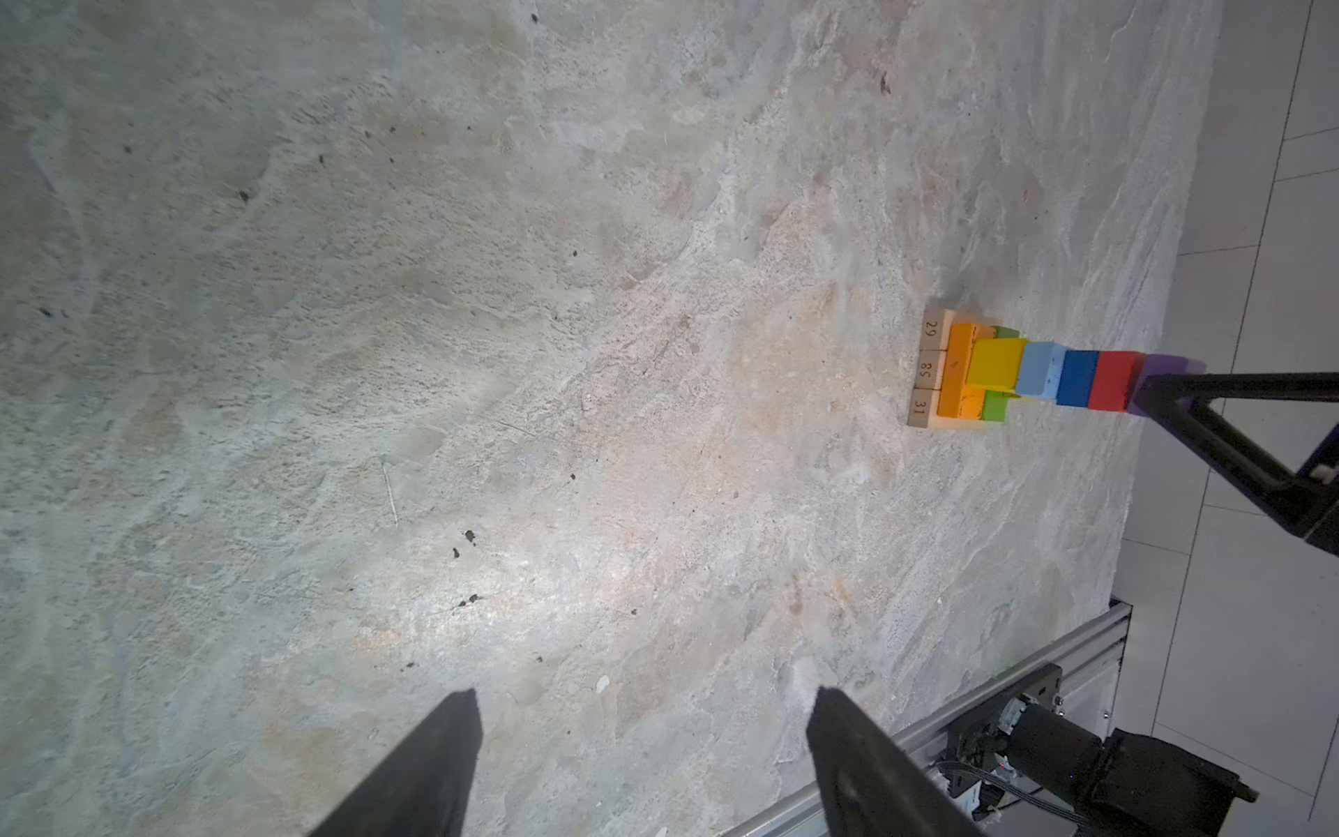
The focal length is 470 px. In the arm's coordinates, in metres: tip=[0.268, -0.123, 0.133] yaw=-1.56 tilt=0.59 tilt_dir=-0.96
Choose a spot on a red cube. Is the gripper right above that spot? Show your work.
Red cube: at (1118, 364)
Going straight down, the gripper lands at: (498, 532)
Gap right in the picture ≈ 0.306 m
Gap up in the picture ≈ 0.068 m
Picture right, in the arm's axes = (cos(yaw), sin(yaw)) = (cos(-1.56), sin(-1.56)) = (0.011, -1.000)
Picture up, in the arm's axes = (-sin(yaw), cos(yaw)) = (1.000, 0.011)
Move = gap right × picture right + gap up × picture up = 0.306 × (0.011, -1.000) + 0.068 × (1.000, 0.011) = (0.071, -0.305) m
Goal = tip + move = (0.268, -0.123) + (0.071, -0.305) = (0.339, -0.428) m
Length of the move = √(0.071² + (-0.305)²) = 0.313 m
Lined up (within 0.02 m)? 0.313 ≥ 0.02, so no
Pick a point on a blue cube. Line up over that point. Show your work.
Blue cube: at (1043, 356)
Going straight down, the gripper lands at: (498, 532)
Gap right in the picture ≈ 0.294 m
Gap up in the picture ≈ 0.073 m
Picture right, in the arm's axes = (cos(yaw), sin(yaw)) = (cos(-1.56), sin(-1.56)) = (0.011, -1.000)
Picture up, in the arm's axes = (-sin(yaw), cos(yaw)) = (1.000, 0.011)
Move = gap right × picture right + gap up × picture up = 0.294 × (0.011, -1.000) + 0.073 × (1.000, 0.011) = (0.076, -0.293) m
Goal = tip + move = (0.268, -0.123) + (0.076, -0.293) = (0.344, -0.416) m
Length of the move = √(0.076² + (-0.293)²) = 0.303 m
Lined up before moving (within 0.02 m)? 0.303 ≥ 0.02, so no
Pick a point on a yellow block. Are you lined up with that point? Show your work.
Yellow block: at (997, 356)
Going straight down, the gripper lands at: (498, 532)
Gap right in the picture ≈ 0.296 m
Gap up in the picture ≈ 0.073 m
Picture right, in the arm's axes = (cos(yaw), sin(yaw)) = (cos(-1.56), sin(-1.56)) = (0.011, -1.000)
Picture up, in the arm's axes = (-sin(yaw), cos(yaw)) = (1.000, 0.011)
Move = gap right × picture right + gap up × picture up = 0.296 × (0.011, -1.000) + 0.073 × (1.000, 0.011) = (0.076, -0.295) m
Goal = tip + move = (0.268, -0.123) + (0.076, -0.295) = (0.344, -0.418) m
Length of the move = √(0.076² + (-0.295)²) = 0.305 m
Lined up (within 0.02 m)? 0.305 ≥ 0.02, so no
